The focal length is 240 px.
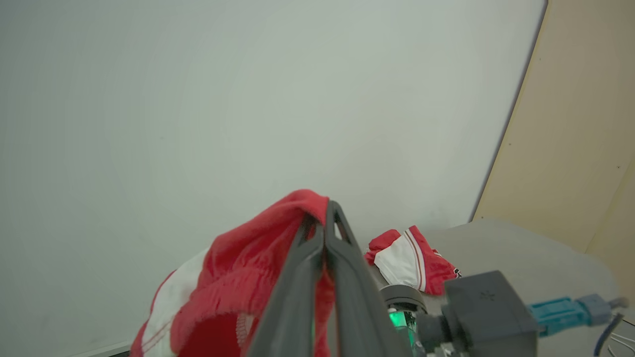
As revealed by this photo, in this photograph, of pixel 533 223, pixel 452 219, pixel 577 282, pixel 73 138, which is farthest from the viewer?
pixel 452 219

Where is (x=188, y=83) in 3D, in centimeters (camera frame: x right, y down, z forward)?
(-28.2, -23.1, 51.9)

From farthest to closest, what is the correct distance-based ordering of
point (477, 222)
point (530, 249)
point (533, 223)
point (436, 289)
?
point (533, 223) → point (477, 222) → point (530, 249) → point (436, 289)

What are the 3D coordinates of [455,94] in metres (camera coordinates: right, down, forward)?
(0.621, -0.430, 1.076)

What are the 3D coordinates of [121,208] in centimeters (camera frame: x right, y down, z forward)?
(-43.5, 4.2, 52.2)

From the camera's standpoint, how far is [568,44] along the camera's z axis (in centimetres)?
106.3

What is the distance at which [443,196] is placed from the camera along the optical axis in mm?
1341

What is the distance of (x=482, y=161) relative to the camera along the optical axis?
147.2 cm

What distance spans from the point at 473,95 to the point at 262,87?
1072 mm

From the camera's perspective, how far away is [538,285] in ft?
2.035

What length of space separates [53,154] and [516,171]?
1785 mm

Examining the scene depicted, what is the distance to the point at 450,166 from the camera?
127.0 cm

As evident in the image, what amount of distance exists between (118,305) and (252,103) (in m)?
0.606

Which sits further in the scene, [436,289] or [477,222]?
[477,222]

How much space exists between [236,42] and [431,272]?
2.294ft

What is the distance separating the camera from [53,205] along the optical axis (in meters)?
0.453

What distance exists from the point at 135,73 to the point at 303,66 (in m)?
0.386

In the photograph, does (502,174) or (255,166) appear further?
(502,174)

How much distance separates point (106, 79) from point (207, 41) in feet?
0.685

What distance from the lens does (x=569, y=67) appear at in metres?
1.067

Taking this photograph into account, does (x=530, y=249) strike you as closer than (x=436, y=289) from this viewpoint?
No

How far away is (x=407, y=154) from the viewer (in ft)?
3.383

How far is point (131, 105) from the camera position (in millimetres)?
476
